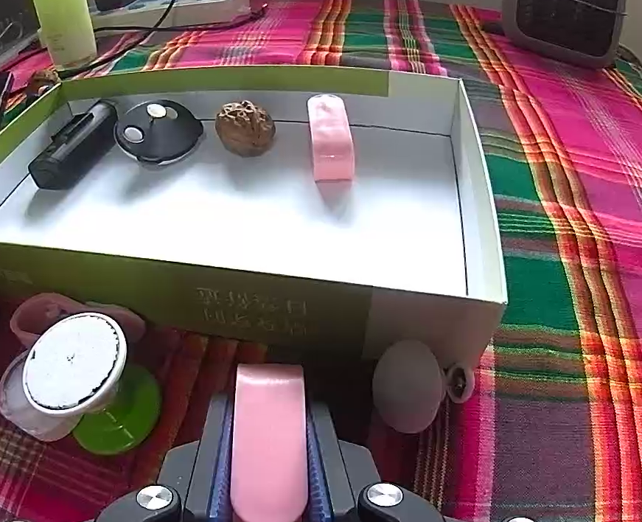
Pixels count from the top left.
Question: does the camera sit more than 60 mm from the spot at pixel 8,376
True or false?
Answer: True

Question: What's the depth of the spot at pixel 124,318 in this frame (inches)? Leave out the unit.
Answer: 5.4

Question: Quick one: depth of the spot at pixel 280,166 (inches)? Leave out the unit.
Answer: 8.5

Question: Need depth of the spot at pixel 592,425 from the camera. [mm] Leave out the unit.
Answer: 124

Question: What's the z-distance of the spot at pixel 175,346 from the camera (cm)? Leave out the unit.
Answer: 14.7

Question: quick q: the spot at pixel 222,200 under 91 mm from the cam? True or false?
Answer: False

